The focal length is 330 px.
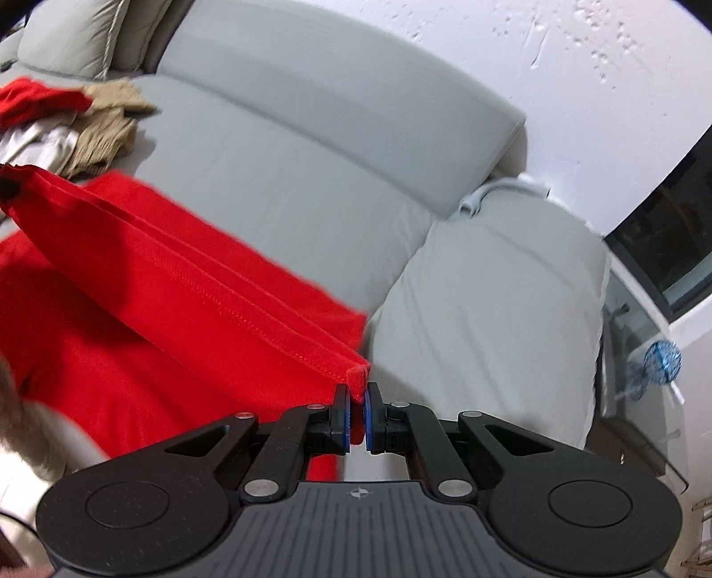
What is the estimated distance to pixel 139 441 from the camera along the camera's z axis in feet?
0.69

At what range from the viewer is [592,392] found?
35.2cm

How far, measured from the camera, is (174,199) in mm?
374

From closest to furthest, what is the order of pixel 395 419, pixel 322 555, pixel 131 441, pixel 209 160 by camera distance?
pixel 322 555 → pixel 395 419 → pixel 131 441 → pixel 209 160

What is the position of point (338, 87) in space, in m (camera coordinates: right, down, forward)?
(-0.038, -0.430, 0.518)

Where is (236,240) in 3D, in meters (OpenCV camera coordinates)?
(-0.145, -0.086, 0.366)

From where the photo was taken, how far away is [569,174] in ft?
2.00

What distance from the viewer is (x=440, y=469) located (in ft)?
0.20

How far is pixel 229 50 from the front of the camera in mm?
518

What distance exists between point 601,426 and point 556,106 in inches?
26.24

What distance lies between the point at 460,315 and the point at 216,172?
0.40 meters

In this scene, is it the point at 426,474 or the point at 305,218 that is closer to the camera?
the point at 426,474

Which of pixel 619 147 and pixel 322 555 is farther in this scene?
pixel 619 147

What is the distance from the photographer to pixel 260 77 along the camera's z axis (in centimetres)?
53.7

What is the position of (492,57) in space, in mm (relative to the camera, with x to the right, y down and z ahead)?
(290, -554, 506)

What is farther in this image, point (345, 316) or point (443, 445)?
point (345, 316)

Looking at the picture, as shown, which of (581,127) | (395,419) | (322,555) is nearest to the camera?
(322,555)

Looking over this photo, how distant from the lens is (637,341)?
23.82 inches

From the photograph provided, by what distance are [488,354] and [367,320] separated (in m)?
0.15

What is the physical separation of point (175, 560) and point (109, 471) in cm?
3.1

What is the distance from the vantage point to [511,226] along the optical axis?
1.589 ft

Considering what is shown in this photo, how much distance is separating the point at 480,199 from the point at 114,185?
0.59 meters

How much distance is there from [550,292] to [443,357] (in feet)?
0.66
